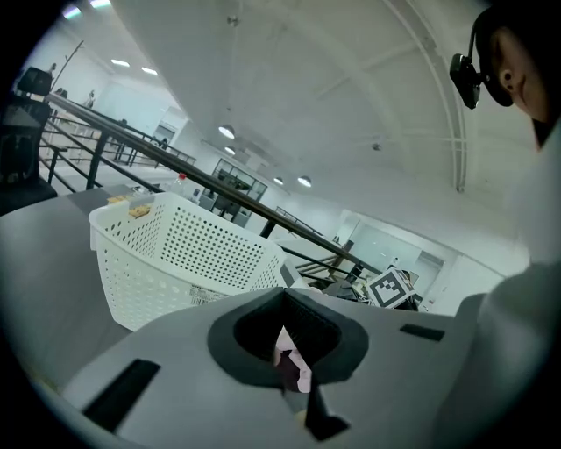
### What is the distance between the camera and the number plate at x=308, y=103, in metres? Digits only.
no number plate visible

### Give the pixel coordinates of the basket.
x=175, y=254

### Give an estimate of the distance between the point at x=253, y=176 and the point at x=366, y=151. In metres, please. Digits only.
5.21

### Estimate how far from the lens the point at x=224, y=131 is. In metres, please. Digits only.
3.23

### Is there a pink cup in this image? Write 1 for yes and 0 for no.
0

